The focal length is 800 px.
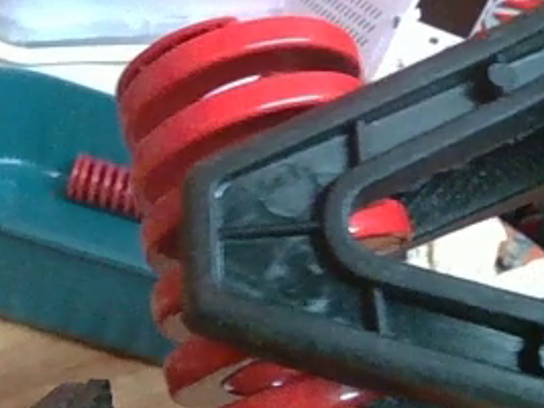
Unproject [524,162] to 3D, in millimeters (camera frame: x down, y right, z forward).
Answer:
(-5, 32, 100)

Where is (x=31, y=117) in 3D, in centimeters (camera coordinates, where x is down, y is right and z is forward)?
(-5.4, -14.8, 49.3)

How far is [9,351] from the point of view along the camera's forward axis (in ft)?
1.264

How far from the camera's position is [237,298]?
6.7 centimetres

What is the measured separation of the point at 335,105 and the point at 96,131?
444 millimetres

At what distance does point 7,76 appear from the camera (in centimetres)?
47.5

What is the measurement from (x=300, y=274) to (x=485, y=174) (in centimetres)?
4.0

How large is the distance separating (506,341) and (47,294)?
0.339 meters

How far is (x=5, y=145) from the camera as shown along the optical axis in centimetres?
49.6

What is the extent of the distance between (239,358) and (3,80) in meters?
0.438

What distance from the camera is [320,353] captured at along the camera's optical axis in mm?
65

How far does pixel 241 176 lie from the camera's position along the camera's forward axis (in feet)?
0.231

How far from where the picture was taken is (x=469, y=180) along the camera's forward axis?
0.321ft

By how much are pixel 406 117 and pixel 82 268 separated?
31.2 centimetres

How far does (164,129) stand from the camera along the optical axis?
0.080m

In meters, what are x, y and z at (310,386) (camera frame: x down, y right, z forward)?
(0.016, 0.004, 0.073)

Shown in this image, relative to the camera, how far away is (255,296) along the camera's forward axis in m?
0.067
